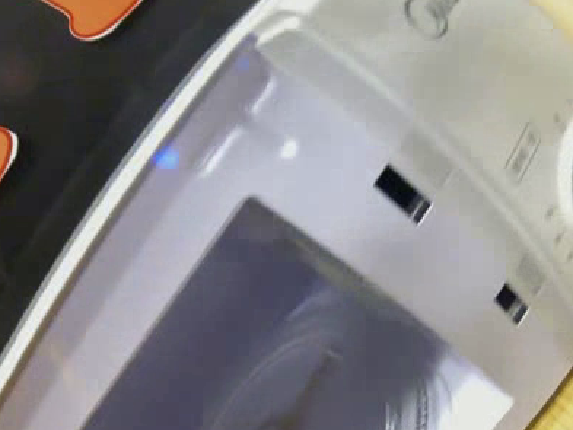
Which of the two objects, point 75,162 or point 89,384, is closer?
point 89,384

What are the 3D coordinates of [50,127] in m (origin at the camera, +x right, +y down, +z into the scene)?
(-0.281, -0.136, 0.516)

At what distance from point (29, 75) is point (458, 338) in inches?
22.32

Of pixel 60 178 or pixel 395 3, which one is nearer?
pixel 395 3

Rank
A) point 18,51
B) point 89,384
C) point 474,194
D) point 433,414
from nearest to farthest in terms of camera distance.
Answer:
point 89,384 < point 474,194 < point 433,414 < point 18,51

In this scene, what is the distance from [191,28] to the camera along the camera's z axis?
57.8cm

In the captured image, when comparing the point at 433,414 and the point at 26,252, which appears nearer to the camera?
the point at 433,414

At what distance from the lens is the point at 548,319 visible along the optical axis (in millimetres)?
184

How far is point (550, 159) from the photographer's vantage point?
14.0 centimetres

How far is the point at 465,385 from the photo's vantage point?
0.228 metres

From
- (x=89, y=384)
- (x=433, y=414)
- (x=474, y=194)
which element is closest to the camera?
(x=89, y=384)

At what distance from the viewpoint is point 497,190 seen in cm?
13.6

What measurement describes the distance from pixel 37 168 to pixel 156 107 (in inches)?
6.87

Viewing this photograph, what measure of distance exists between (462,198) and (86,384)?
5.04 inches

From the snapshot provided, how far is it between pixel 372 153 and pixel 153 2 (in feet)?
1.827

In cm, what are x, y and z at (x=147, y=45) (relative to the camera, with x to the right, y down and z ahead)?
(-16.5, -26.0, 55.8)

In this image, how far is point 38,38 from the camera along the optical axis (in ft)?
1.644

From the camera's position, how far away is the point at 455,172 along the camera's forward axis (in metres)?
0.134

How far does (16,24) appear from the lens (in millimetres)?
487

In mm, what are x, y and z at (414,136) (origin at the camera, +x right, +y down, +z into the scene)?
(36, -26, 126)

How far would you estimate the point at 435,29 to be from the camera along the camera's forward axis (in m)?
0.117

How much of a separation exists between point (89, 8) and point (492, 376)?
0.620 metres

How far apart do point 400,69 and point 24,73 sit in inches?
21.32
